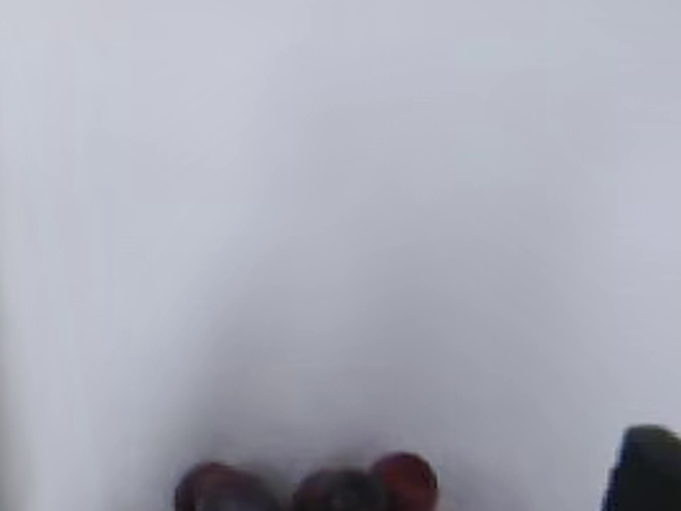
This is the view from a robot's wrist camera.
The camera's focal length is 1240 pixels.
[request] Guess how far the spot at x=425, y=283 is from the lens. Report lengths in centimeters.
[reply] about 32.8 cm
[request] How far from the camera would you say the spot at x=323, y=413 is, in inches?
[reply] about 12.8 in
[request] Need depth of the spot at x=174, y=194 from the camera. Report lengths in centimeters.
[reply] about 31.4 cm
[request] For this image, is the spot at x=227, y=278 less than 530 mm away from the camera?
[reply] yes
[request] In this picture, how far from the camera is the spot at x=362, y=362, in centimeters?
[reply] about 32.6 cm
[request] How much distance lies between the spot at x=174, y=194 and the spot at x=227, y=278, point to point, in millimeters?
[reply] about 25 mm
